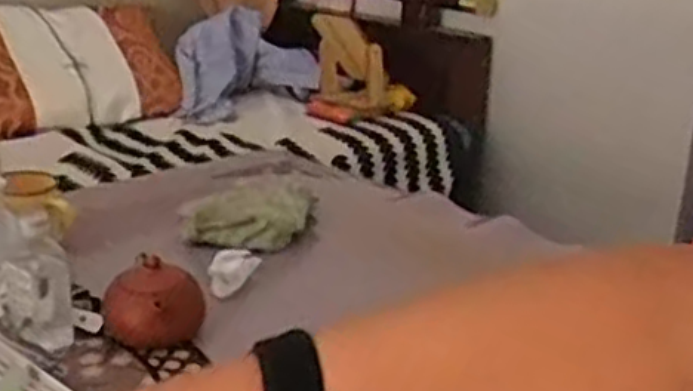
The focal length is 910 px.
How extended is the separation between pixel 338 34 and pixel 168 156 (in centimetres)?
46.9

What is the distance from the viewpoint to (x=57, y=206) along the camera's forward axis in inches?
38.30

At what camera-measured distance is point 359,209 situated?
3.734 feet

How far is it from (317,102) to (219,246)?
3.332 ft

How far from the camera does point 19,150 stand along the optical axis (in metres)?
1.554

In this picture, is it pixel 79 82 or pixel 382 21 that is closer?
pixel 79 82

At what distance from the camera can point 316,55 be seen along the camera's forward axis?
1972 mm

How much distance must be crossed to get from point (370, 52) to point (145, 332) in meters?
1.200

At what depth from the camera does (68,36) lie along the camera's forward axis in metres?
1.782

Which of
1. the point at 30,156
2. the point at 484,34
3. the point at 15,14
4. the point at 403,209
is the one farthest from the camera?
the point at 484,34

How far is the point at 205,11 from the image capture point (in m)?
2.142

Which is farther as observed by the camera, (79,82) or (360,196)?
(79,82)

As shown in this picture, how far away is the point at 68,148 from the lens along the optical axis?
62.30 inches

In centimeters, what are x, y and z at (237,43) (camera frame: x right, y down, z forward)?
(-23.2, -32.4, 196.0)

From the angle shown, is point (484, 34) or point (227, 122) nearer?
point (227, 122)

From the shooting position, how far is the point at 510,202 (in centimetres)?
236.1

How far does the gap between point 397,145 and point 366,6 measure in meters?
0.420

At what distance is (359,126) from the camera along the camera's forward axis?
1.910 metres

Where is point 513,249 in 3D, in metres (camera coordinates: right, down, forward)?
(0.199, 0.064, 1.083)

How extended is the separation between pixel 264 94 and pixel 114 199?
818 millimetres

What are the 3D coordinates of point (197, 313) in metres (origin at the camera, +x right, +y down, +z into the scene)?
(-0.127, 0.100, 0.777)

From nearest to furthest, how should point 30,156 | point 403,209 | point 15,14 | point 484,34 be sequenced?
point 403,209
point 30,156
point 15,14
point 484,34

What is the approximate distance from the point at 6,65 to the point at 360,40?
68.3cm
